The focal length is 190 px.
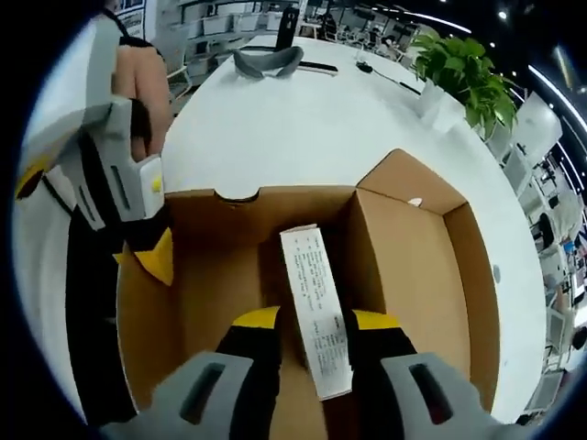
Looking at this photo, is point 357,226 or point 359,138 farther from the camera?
point 359,138

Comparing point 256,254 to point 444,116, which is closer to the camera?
point 256,254

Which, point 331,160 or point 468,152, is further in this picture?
point 468,152

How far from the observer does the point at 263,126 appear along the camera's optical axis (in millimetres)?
272

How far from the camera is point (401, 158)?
0.105 m

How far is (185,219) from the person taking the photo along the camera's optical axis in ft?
0.397

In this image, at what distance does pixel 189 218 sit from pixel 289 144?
0.189 meters

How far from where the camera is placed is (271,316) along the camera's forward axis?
8.9cm

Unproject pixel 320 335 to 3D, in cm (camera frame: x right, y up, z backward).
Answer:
(0.7, -6.1, -9.5)

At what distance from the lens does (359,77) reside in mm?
498

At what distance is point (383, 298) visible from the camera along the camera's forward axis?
9.2 cm

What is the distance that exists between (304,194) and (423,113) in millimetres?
556

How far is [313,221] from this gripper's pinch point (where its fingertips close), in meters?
0.061

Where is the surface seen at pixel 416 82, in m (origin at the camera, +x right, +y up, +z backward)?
(0.620, 0.817, -0.756)

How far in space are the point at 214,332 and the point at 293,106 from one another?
36.7 cm

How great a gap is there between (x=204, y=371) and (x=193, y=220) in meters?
0.105

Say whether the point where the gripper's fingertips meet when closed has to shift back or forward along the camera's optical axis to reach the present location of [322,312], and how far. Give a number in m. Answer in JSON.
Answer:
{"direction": "back", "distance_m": 0.027}

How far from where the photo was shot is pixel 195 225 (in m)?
0.131

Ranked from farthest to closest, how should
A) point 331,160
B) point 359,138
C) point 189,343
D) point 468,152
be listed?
point 468,152, point 359,138, point 331,160, point 189,343

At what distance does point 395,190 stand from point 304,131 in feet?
0.677

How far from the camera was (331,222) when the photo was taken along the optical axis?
0.484 ft

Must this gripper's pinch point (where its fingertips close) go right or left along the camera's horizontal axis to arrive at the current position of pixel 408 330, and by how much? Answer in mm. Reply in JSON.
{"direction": "right", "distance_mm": 47}

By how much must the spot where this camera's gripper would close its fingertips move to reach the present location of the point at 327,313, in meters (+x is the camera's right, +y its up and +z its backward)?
(0.000, 0.005, 0.026)

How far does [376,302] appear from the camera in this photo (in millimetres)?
97

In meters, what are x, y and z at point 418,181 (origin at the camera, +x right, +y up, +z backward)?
(0.083, 0.032, -0.128)

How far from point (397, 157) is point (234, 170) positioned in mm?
190

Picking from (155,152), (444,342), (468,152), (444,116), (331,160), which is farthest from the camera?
(468,152)
